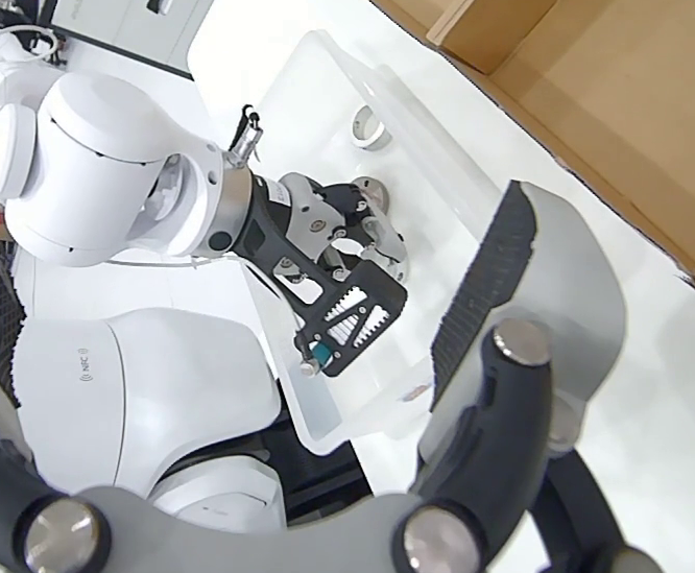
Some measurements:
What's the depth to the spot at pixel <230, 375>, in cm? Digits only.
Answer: 56.9
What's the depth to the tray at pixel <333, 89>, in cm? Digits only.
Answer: 46.3
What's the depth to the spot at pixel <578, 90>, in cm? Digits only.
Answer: 35.1
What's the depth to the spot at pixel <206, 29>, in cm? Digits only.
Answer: 80.0
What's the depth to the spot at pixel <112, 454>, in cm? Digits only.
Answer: 47.5
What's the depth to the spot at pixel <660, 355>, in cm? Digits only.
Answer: 31.8
